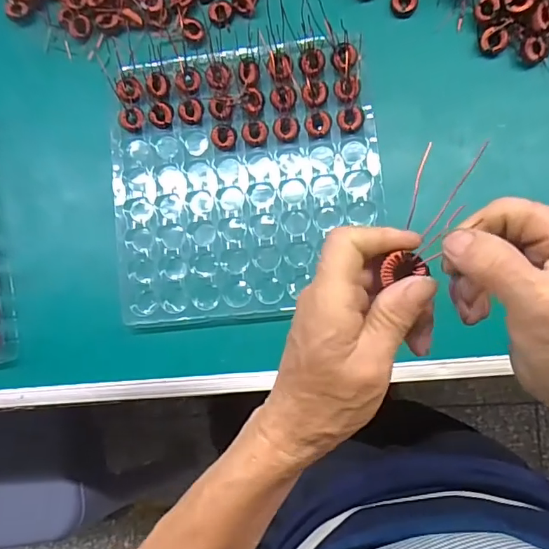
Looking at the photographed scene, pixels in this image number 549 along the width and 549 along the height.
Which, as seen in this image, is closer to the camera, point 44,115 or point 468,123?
point 468,123

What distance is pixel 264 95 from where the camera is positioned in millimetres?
520

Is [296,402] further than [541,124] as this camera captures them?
No

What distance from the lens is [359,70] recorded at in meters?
0.504

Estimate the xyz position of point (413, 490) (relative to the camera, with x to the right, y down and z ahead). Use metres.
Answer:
(0.117, 0.182, 0.408)

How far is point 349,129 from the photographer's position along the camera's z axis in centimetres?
51.0

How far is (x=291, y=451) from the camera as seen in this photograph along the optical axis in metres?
0.258

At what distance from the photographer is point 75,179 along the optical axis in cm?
57.6

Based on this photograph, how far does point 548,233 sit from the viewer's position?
23.5 cm

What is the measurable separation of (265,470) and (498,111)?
0.432 metres

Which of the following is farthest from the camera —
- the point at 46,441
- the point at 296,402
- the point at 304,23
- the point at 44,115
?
the point at 46,441

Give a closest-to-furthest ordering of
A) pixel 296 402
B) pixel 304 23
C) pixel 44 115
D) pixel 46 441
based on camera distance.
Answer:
1. pixel 296 402
2. pixel 304 23
3. pixel 44 115
4. pixel 46 441

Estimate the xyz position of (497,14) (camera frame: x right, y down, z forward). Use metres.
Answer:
(0.226, -0.263, 0.491)

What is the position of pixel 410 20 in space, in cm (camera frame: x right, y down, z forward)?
(14.5, -27.3, 51.9)

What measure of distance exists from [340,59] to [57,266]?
393 millimetres

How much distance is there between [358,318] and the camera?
0.246m

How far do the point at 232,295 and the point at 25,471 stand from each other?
1.948 ft

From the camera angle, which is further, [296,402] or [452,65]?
[452,65]

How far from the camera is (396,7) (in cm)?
51.7

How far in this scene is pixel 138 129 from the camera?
0.543 meters

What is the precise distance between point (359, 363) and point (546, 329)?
0.085 metres

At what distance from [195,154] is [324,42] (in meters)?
0.180

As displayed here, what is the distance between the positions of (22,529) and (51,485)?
2.96 inches
